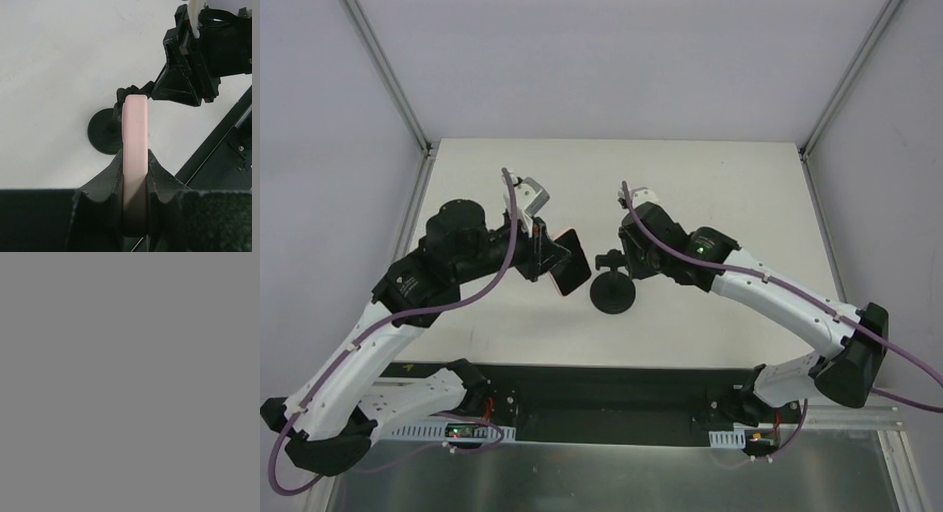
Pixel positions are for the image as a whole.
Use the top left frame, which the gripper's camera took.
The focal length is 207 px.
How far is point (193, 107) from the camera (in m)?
0.565
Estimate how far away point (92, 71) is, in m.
0.527
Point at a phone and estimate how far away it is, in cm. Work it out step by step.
Position in the image: (136, 152)
Endpoints: (134, 94), (134, 236)
Span in pixels = 236 - 94 = 142 px
Physical span ≈ 7.4 cm
Depth = focal length · physical span / span in pixels = 207 · 7.4 / 142 = 10.8 cm
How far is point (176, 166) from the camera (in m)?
0.500
